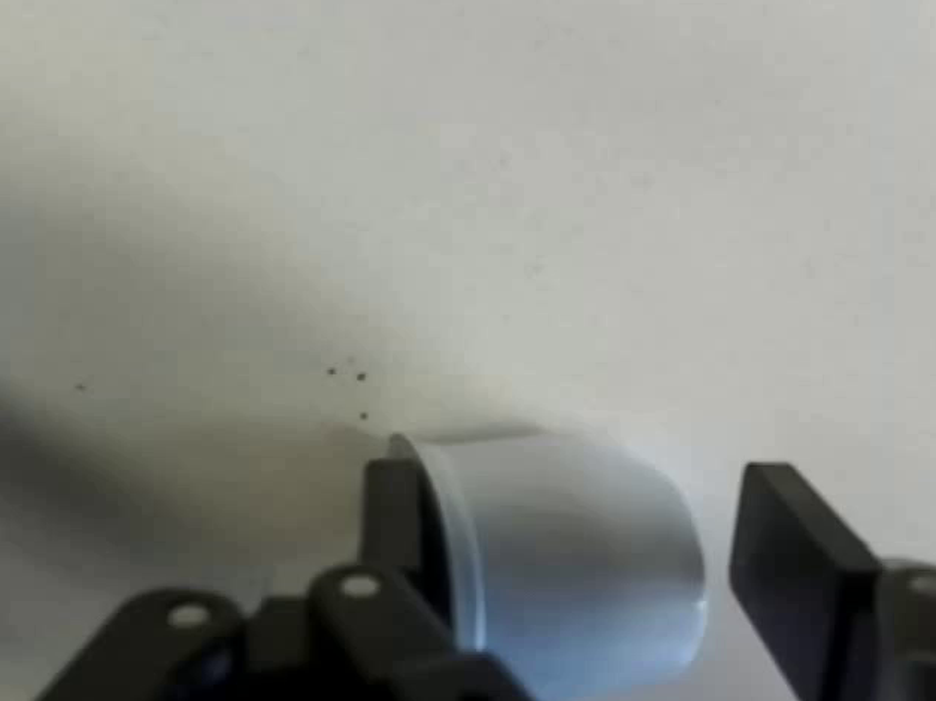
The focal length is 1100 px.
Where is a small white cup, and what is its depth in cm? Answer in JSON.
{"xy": [585, 554], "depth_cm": 16.6}
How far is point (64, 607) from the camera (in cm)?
20.1
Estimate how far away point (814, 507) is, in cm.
14.7
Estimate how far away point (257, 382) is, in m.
0.18
